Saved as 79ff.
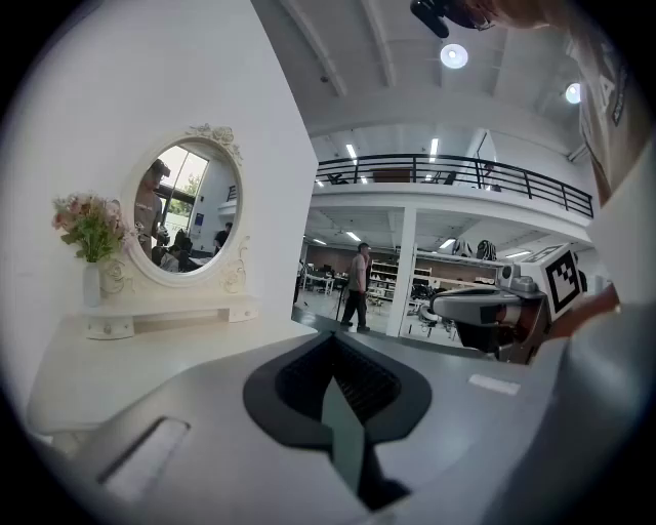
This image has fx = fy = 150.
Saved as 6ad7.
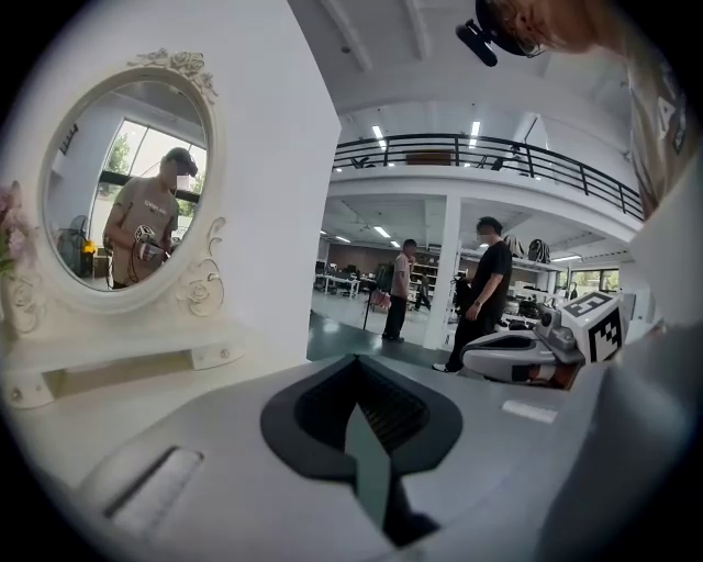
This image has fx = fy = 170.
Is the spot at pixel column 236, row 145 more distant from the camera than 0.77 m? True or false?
false
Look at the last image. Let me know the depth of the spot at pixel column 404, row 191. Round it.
Roughly 2.48 m from the viewpoint.
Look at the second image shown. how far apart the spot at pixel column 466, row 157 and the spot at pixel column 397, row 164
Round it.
1.30 m or so.
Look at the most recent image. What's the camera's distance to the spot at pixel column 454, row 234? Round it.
Maybe 2.20 m.
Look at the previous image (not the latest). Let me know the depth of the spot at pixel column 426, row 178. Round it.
Looks like 2.71 m.
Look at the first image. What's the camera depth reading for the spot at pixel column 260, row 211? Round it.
Estimated at 0.82 m.
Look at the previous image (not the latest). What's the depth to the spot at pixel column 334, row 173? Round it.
Estimated at 3.50 m.
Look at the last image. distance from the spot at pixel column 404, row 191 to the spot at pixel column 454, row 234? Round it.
Roughly 1.05 m in a straight line.
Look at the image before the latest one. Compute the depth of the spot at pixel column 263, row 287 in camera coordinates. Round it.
The camera is 0.93 m from the spot at pixel column 263, row 287.
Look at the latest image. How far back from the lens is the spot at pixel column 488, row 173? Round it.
Maybe 1.85 m.
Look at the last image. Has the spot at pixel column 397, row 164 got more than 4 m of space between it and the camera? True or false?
false
